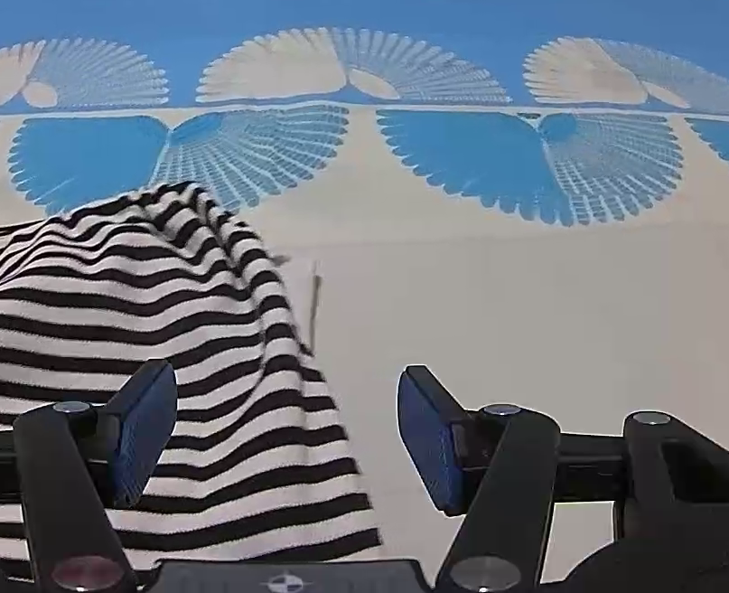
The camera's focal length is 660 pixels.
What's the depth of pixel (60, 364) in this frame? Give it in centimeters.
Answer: Roughly 28.6cm.
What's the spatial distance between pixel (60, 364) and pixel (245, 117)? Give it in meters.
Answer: Roughly 0.309m.
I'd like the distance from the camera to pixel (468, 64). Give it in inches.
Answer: Roughly 24.7in.
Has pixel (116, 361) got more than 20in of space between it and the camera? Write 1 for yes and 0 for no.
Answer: 0
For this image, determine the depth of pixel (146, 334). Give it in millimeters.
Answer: Roughly 311mm.
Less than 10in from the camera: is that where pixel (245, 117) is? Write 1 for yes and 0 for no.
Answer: 0
